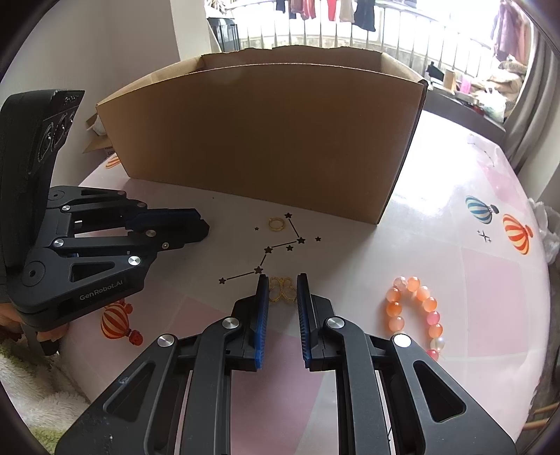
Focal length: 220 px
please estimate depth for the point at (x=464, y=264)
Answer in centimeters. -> Around 13.9 cm.
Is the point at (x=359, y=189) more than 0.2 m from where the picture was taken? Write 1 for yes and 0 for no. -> 0
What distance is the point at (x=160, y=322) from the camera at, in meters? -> Around 0.123 m.
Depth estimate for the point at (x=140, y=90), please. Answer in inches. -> Around 4.6 in.
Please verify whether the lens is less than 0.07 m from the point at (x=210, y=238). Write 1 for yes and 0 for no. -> 0
